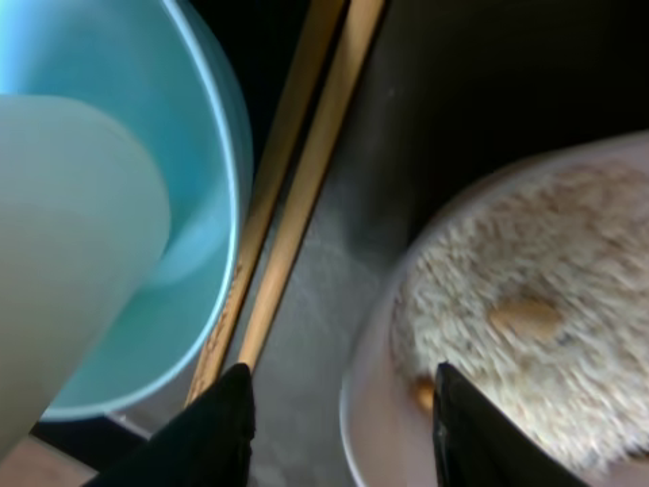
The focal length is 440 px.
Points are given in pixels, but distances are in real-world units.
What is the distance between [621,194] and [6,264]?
0.134 m

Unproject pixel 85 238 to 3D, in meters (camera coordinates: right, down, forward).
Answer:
(-0.048, -0.001, 0.089)

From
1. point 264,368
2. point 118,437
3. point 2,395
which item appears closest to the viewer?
point 2,395

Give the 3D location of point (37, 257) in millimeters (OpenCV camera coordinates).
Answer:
(-49, 2, 76)

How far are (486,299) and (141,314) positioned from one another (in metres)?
0.100

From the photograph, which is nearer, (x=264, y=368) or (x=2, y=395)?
(x=2, y=395)

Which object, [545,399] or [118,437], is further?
[118,437]

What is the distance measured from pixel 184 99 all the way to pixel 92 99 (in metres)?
0.027

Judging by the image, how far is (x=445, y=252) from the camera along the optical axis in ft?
0.406

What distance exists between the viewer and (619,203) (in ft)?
0.364

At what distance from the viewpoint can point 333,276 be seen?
13.5 cm

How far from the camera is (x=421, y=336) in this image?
0.133 m

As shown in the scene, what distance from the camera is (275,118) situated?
0.386ft

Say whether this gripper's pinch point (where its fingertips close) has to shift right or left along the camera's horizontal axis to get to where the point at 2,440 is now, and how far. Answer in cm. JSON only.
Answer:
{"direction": "left", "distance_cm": 5.2}

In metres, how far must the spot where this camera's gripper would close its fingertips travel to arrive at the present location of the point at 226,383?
0.025

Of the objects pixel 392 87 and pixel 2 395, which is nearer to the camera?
pixel 2 395

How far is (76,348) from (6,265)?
0.074 feet

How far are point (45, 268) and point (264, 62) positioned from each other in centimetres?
7.1

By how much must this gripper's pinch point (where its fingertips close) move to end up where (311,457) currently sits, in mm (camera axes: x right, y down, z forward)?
(-8, 47, 71)

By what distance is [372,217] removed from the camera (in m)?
0.126

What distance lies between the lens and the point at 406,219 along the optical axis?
0.409 feet

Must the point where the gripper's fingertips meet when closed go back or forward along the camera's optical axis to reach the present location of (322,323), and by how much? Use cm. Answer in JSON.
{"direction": "forward", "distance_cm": 4.7}

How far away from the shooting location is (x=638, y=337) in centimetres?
12.1

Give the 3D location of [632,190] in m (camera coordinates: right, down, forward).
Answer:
(0.079, -0.014, 0.109)

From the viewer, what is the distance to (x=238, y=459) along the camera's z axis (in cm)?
8.2

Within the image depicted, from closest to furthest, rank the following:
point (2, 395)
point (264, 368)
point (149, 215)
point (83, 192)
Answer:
1. point (2, 395)
2. point (83, 192)
3. point (149, 215)
4. point (264, 368)
